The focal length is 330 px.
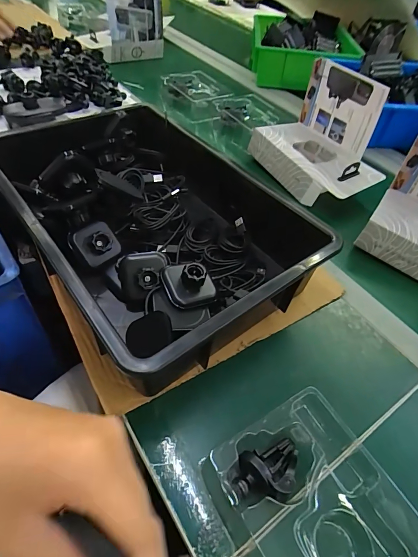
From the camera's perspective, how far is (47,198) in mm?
434

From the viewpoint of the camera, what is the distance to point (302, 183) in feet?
1.881

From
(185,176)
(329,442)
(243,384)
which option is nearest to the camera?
(329,442)

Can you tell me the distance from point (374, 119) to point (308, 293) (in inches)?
14.08

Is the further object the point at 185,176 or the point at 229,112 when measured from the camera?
the point at 229,112

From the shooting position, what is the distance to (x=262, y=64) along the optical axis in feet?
2.854

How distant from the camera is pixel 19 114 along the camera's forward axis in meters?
0.650

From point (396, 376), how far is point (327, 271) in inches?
5.87

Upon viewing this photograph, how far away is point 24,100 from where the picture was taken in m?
0.634

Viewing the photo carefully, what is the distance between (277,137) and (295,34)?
655 mm

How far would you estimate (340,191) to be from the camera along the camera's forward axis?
0.535m

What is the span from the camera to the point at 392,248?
47.4cm

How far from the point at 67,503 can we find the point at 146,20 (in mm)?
1114

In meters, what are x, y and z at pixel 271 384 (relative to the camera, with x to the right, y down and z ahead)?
(0.068, 0.114, 0.357)

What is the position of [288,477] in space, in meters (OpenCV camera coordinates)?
(0.063, 0.157, 0.263)

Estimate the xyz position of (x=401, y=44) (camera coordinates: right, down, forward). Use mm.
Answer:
(622, -756, 1073)

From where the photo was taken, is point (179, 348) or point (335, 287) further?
point (335, 287)

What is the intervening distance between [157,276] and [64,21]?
4.264ft

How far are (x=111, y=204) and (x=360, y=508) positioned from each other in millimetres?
403

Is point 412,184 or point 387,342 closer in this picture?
point 387,342

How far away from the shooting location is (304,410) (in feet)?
1.022

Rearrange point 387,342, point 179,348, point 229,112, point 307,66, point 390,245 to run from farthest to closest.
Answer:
point 307,66, point 229,112, point 390,245, point 387,342, point 179,348

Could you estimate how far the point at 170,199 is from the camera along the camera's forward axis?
18.76 inches
